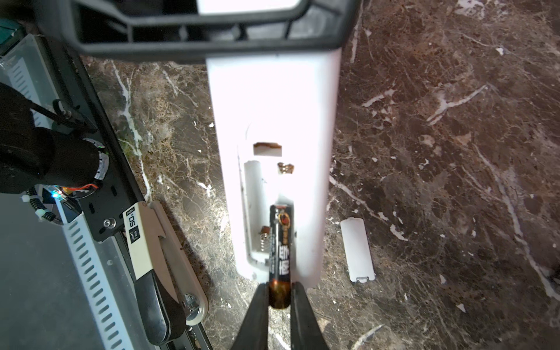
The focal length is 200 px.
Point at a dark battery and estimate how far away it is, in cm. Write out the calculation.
Pixel: (281, 212)
Endpoints: (280, 308), (281, 205)
Size in pixels = √((281 - 280)² + (308 - 205)²) = 103 px
True size ≈ 4.3 cm
Distance = focal length · true size / size in pixels = 200 · 4.3 / 103 = 8.3 cm
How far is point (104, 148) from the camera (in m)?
0.279
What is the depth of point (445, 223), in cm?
20.7
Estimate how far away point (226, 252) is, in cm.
24.3
